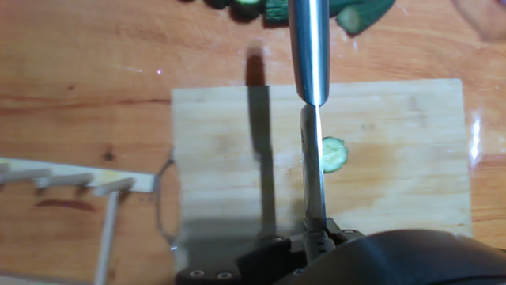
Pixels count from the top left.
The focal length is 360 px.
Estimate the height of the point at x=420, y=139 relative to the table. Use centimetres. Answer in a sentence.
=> It's 1.5cm up.
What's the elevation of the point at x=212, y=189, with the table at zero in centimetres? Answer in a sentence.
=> Its height is 1.6cm.
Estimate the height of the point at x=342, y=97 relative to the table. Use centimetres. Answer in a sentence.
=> Its height is 1.5cm.
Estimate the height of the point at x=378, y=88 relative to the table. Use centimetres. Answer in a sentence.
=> It's 1.6cm up.
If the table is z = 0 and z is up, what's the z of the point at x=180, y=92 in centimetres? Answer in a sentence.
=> It's 1.5cm up.
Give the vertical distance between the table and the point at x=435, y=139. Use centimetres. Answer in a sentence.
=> Its height is 1.5cm.
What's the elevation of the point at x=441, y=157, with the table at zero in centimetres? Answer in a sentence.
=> It's 1.5cm up.
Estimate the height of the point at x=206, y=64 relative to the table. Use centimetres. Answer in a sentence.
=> It's 0.0cm up.
